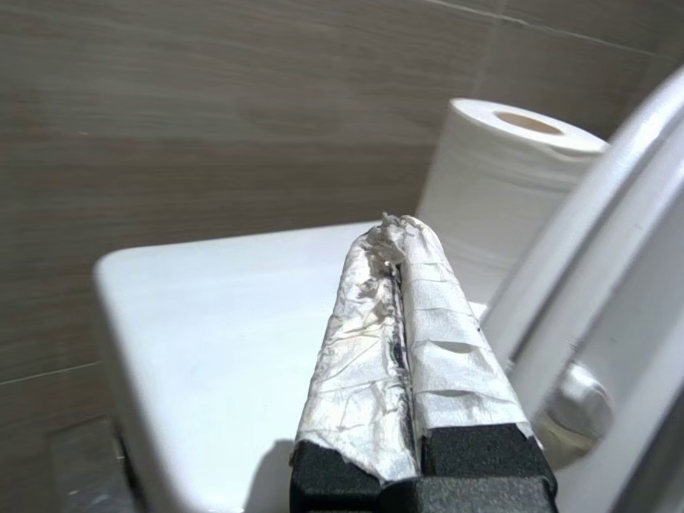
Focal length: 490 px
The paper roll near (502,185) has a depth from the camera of 25.4 centimetres.
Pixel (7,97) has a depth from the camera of 28.8 centimetres.
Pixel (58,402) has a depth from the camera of 42.1 centimetres.
